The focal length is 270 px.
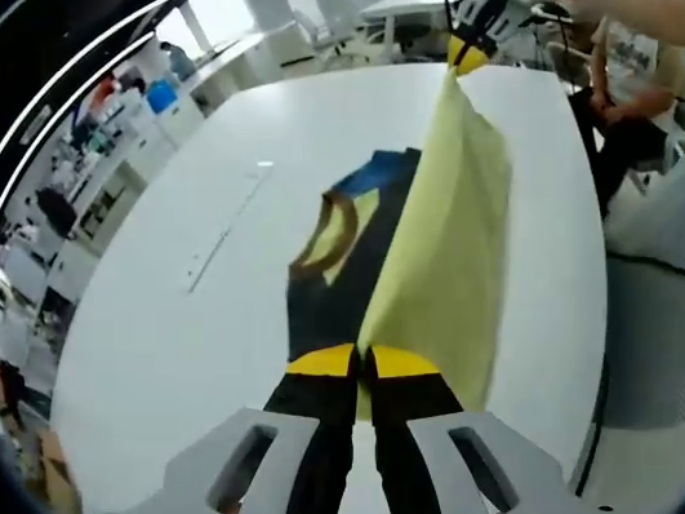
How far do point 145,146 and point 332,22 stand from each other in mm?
2949

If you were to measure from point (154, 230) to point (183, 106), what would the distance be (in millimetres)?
1908

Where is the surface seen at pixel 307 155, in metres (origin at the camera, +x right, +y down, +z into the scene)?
(-0.068, -0.190, 0.490)

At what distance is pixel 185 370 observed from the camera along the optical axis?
337mm

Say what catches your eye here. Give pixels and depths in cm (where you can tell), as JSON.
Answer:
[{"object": "garment", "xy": [432, 269]}, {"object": "large white worktop", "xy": [182, 354], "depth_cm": 35.3}]

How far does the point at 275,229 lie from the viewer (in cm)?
41.6

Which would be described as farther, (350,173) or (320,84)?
(320,84)

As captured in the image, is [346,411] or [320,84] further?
[320,84]

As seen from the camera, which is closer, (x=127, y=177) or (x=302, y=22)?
(x=127, y=177)

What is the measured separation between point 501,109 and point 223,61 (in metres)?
2.889

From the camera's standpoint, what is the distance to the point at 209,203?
53.0 centimetres

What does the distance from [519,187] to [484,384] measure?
0.254 meters

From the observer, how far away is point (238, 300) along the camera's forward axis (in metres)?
0.369

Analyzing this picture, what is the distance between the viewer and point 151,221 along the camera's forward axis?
1.992 feet

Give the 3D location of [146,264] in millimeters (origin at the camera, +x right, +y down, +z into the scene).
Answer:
(-452, 28, 514)

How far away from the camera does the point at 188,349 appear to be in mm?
353

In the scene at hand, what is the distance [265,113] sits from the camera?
0.684 metres

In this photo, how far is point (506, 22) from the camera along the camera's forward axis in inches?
7.12
